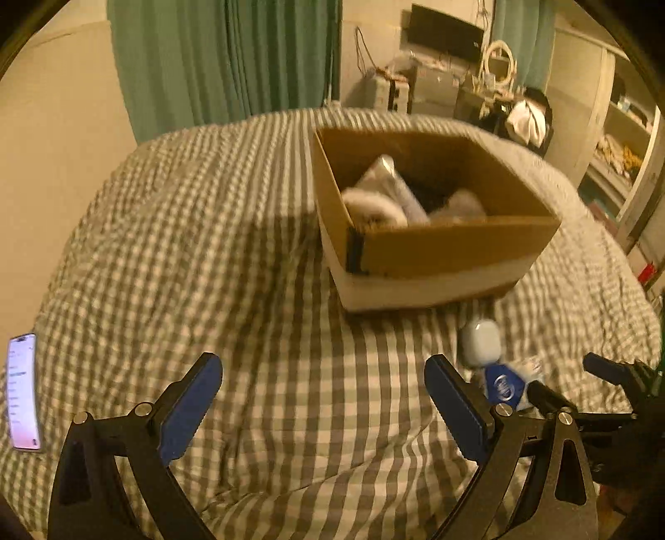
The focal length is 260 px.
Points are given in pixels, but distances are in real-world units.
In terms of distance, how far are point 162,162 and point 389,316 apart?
1.640 feet

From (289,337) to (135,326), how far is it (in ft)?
0.612

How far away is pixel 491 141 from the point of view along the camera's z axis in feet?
1.742

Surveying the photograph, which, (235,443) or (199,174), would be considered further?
(199,174)

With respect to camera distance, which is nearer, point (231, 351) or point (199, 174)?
point (231, 351)

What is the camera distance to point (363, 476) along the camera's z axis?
13.9 centimetres

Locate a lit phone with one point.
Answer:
[24,393]

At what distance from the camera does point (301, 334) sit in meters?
0.229

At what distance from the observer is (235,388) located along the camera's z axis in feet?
0.660

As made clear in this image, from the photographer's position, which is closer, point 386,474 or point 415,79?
point 386,474

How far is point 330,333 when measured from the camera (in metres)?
0.223

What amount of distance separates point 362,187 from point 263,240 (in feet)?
0.443

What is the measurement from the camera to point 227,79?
4.500ft

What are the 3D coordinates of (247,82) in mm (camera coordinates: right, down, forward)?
(-644, -1648, 1549)

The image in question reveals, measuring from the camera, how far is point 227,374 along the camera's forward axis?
20.6 cm

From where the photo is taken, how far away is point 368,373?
7.68 inches

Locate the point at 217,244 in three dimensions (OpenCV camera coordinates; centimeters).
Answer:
(-13.3, -4.7, 29.3)

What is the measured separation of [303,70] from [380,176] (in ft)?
6.952
